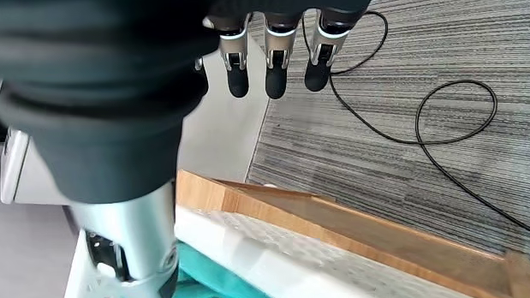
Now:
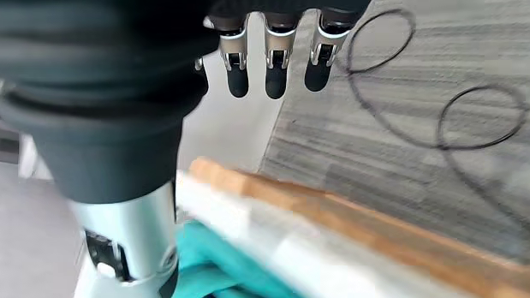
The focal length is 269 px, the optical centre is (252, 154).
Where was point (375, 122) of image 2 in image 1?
[357, 121]
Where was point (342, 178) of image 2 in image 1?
[329, 178]
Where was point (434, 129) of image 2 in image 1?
[412, 125]
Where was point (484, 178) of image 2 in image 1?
[462, 170]
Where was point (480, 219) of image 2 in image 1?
[461, 211]
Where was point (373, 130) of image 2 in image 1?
[355, 129]
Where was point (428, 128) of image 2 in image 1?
[407, 124]
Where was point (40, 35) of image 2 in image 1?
on the gripper
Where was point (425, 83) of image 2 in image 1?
[401, 81]
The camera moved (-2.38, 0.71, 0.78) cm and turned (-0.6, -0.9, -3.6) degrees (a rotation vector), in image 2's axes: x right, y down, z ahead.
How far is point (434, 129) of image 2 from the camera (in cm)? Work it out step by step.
Match in image 1: (412, 125)
Lens distortion: small
Corrected for the turn = (412, 125) rotated by (0.6, 0.9, 3.6) degrees = (420, 132)
Shift in x = 420 - 434 = -14 px
Pixels from centre = 420 - 252 = 168 px
Depth = (focal length * move right - pixels from centre * move ahead) / shift = (269 * (-2.38) - 168 * 0.78) / (-14) = (-640.22 - 131.04) / (-14) = -771.26 / (-14) = 55.1 cm
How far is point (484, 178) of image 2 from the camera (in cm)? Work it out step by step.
Match in image 1: (462, 170)
Lens distortion: small
Corrected for the turn = (462, 170) rotated by (0.6, 0.9, 3.6) degrees = (467, 181)
Shift in x = 467 - 484 = -17 px
Pixels from centre = 467 - 252 = 215 px
Depth = (focal length * move right - pixels from centre * move ahead) / shift = (269 * (-2.38) - 215 * 0.78) / (-17) = (-640.22 - 167.7) / (-17) = -807.92 / (-17) = 47.5 cm
